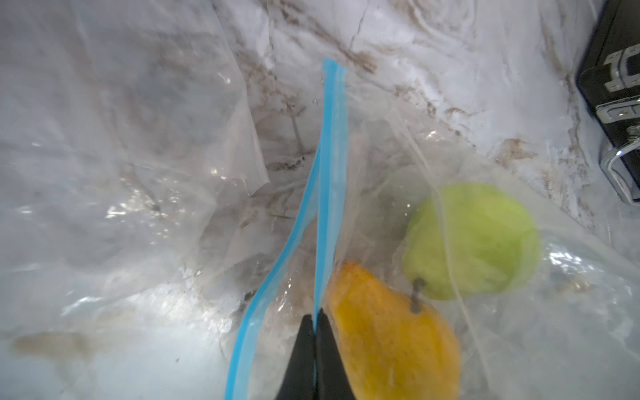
Q: Give the 3D distance separating the surface at (x=159, y=147) and the surface at (x=51, y=51). (Unit: cm)
A: 6.0
Q: Please identify which of the surface at (x=426, y=79) and the surface at (x=159, y=147) is nearest the camera.
A: surface at (x=159, y=147)
Q: What distance separates the surface at (x=56, y=250) from the surface at (x=513, y=166) in cm?
A: 35.5
Q: Depth of the surface at (x=51, y=51) from the viewer in cm?
A: 10.8
Q: From the camera's point of view, which is nearer: the surface at (x=453, y=43) or the surface at (x=513, y=166)?
A: surface at (x=453, y=43)
Q: is the camera less than 40 cm away from the surface at (x=503, y=152)
Answer yes or no.
A: Yes.
Q: The surface at (x=56, y=250) is how far from the camera in cm?
A: 11.1
